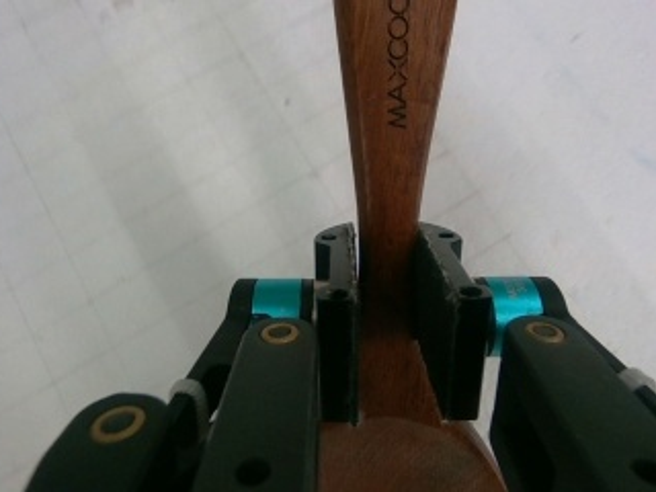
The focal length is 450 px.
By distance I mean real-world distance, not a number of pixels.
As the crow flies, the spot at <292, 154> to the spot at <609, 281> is 127 mm.
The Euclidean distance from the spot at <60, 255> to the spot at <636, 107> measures 229 mm.
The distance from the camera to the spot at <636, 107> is 172 mm.
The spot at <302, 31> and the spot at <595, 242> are 141 mm apart.
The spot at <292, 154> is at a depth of 172 mm.
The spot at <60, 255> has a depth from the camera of 168 mm.
